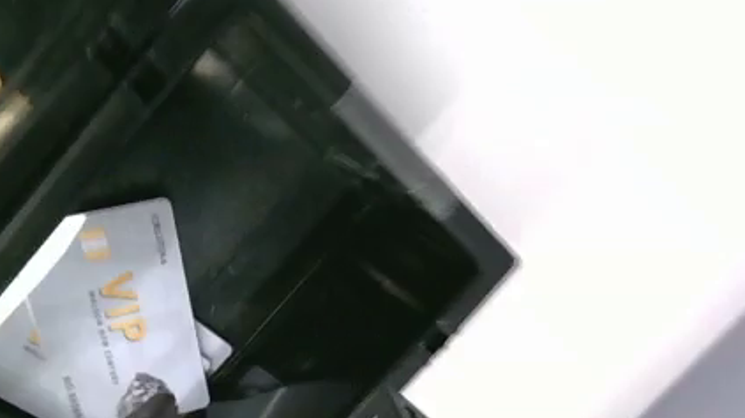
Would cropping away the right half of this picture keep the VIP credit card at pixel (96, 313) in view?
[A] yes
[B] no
[A] yes

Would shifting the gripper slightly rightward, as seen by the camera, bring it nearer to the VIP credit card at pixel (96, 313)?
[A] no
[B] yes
[A] no

